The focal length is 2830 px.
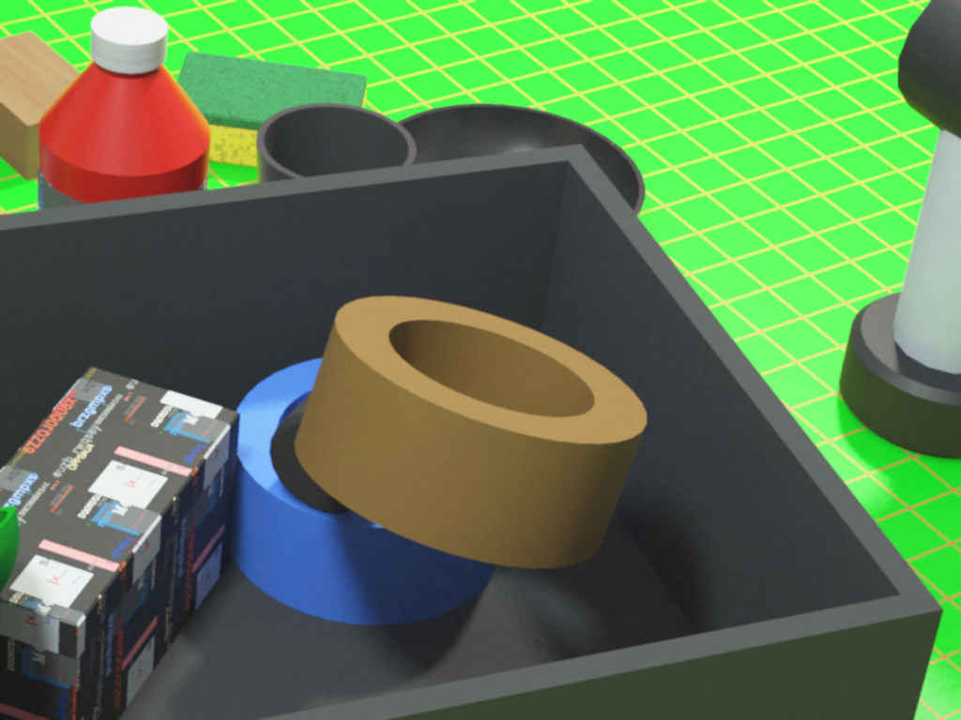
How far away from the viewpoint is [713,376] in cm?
105.4

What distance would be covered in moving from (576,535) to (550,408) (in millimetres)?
68

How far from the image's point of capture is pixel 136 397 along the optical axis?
1.06 meters

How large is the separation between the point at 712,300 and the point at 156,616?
366mm

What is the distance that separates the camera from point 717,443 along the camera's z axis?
1059 millimetres

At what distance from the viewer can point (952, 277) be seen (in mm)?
1181

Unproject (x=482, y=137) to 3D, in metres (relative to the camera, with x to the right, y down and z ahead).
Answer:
(0.001, -0.106, 1.343)

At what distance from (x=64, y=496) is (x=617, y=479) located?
0.20 m

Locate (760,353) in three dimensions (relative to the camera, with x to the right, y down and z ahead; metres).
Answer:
(0.125, -0.003, 1.264)

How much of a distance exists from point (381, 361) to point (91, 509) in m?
0.12

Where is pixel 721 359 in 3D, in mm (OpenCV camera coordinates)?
(89, 0, 1046)

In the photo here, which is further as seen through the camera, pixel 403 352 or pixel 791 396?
pixel 791 396

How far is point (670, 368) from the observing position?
108.8 cm

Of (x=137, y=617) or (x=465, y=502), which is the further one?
(x=137, y=617)

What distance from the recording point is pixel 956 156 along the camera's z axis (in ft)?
3.79

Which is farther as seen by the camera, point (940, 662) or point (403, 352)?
point (940, 662)

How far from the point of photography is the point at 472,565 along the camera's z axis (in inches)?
42.90

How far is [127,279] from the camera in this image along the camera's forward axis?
110.0 cm

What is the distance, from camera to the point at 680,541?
110.1 cm

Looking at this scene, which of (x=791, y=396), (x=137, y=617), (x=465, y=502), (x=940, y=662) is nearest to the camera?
(x=465, y=502)

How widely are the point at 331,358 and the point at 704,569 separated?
0.640ft

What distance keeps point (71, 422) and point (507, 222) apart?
0.21 meters

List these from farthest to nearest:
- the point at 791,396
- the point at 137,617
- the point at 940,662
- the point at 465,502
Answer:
the point at 791,396 → the point at 940,662 → the point at 137,617 → the point at 465,502
